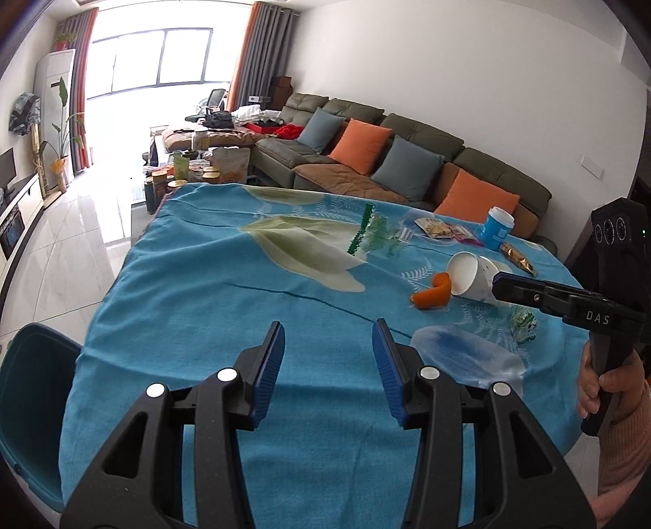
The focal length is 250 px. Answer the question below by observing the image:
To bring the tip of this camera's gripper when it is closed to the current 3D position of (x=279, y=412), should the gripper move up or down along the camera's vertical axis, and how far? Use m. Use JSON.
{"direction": "down", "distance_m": 0.052}

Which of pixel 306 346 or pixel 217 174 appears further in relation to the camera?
pixel 217 174

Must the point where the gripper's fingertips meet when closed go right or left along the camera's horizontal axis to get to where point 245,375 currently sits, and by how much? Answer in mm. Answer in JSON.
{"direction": "left", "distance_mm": 29}

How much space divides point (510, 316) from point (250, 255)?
0.311 metres

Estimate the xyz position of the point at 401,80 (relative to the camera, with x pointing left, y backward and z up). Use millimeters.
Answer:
(-613, -1632, 1535)

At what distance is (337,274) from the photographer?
0.241 meters

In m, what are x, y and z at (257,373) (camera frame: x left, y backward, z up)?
(0.025, -0.080, -0.039)

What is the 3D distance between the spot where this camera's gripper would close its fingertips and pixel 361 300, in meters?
0.095

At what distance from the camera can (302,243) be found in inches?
9.71

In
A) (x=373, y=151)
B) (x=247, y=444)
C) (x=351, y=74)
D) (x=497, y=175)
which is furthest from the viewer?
(x=351, y=74)

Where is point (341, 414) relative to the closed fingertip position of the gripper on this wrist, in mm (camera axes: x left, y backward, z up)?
(-8, -2, -58)

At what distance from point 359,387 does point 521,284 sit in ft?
0.488

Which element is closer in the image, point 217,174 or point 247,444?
point 247,444

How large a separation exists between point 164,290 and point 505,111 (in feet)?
6.254

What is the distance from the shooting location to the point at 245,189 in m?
0.333

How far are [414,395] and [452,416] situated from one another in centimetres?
1.7

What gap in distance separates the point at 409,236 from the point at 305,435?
29.7 centimetres

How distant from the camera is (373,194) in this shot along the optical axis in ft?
4.486

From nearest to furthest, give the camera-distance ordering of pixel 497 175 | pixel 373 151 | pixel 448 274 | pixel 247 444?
pixel 247 444 → pixel 448 274 → pixel 497 175 → pixel 373 151

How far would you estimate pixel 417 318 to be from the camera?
21.9cm

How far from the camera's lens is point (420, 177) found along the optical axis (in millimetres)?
1400

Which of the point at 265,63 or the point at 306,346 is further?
the point at 265,63

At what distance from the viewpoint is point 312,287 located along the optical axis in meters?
0.219

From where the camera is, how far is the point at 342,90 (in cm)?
213.6

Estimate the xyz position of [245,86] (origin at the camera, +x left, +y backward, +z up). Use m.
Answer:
(1.091, -2.560, 2.325)

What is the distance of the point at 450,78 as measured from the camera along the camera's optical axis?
132.4cm

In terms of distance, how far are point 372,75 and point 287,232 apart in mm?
2368
